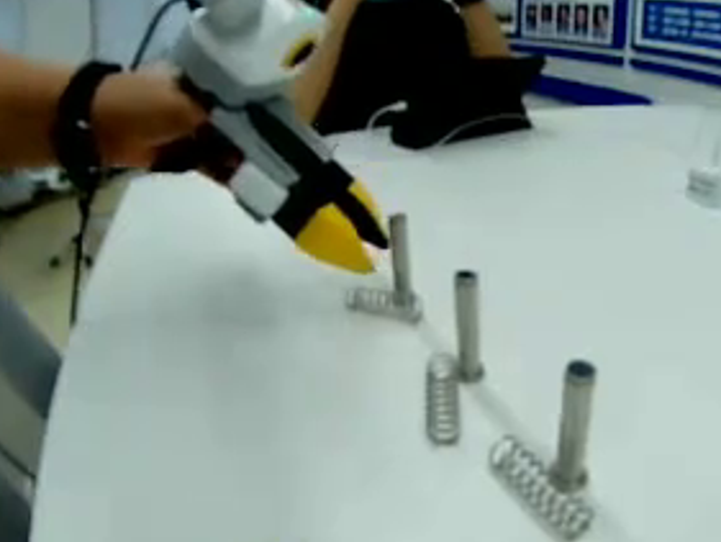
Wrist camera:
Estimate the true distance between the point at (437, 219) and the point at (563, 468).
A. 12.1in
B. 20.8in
A
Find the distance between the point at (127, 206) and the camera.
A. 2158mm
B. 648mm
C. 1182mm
B
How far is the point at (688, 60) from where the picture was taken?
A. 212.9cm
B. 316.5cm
A
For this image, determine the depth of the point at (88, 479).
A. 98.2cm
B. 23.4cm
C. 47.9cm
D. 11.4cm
B
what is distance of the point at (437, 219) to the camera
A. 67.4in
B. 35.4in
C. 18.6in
C
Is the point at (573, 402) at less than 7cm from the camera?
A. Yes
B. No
B
